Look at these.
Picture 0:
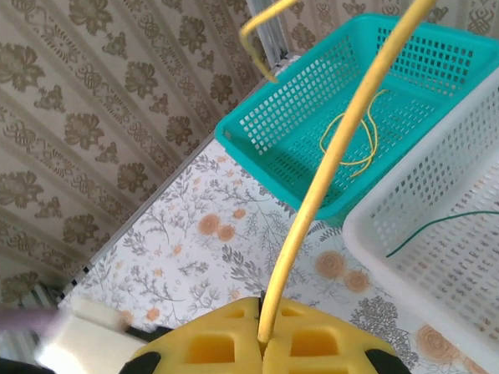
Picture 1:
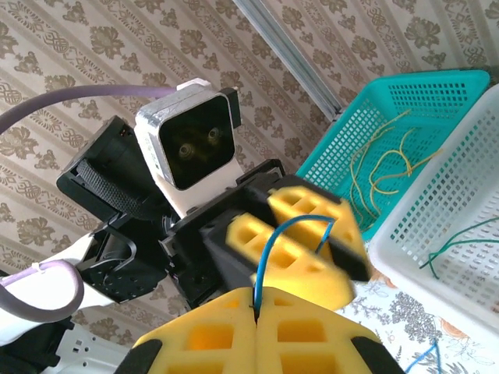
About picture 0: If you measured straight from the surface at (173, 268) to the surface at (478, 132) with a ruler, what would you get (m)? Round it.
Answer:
It's about 0.47 m.
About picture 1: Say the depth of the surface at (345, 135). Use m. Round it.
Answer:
0.69 m from the camera.
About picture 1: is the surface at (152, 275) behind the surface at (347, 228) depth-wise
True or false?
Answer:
True.
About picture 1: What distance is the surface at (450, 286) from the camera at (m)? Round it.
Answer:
Its depth is about 0.43 m.
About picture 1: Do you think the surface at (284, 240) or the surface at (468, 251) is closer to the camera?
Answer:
I'd say the surface at (284, 240).
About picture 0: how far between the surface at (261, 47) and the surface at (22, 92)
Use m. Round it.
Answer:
That's roughly 0.52 m.
